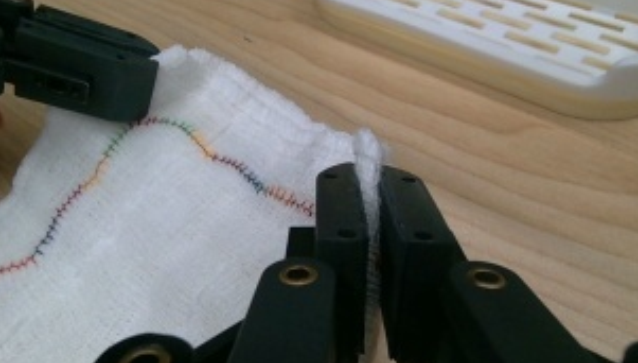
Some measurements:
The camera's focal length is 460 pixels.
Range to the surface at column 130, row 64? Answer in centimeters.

13.7 cm

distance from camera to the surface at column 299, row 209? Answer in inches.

5.2 in

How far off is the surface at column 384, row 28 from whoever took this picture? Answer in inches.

8.0 in

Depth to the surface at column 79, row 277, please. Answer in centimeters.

13.2 cm

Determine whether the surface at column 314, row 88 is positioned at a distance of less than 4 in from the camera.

no

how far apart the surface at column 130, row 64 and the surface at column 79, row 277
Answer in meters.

0.063 m

